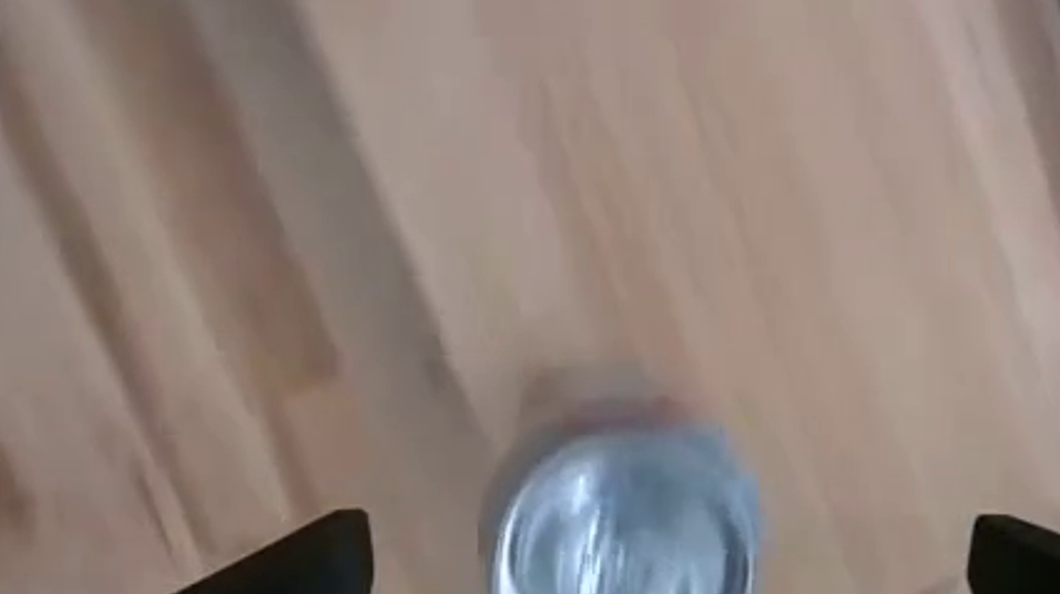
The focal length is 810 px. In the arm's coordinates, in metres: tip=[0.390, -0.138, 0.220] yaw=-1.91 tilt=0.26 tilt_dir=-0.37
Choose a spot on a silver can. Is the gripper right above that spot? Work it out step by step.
Silver can: pixel (625, 562)
Going straight down, the gripper lands at: (664, 466)
Offset right in the image ≈ -0.008 m
Offset up in the image ≈ -0.020 m
Image right, in the arm's axes = (cos(yaw), sin(yaw)) = (cos(-1.91), sin(-1.91)) = (-0.333, -0.943)
Image up, in the arm's axes = (-sin(yaw), cos(yaw)) = (0.943, -0.333)
Move = offset right × image right + offset up × image up = -0.008 × (-0.333, -0.943) + (-0.020) × (0.943, -0.333) = (-0.016, 0.014) m
New position = tip + move = (0.390, -0.138) + (-0.016, 0.014) = (0.374, -0.124) m
Distance to move = √((-0.016)² + 0.014²) = 0.021 m
Lined up (within 0.02 m)? 0.021 ≥ 0.02, so no
